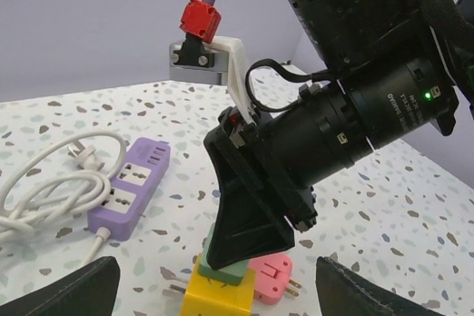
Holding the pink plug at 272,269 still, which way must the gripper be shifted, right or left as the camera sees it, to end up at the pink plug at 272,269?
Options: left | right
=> right
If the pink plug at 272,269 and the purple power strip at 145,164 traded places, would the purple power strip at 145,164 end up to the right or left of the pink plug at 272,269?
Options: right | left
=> right
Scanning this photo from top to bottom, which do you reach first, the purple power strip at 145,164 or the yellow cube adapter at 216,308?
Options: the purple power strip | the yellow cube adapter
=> the purple power strip
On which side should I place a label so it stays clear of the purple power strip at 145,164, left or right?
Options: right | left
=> right
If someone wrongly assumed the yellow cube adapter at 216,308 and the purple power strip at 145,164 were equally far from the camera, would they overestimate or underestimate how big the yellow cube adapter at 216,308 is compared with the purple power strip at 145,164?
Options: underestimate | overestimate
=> overestimate
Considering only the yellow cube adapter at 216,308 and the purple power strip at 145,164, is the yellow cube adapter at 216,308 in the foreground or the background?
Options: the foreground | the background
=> the foreground
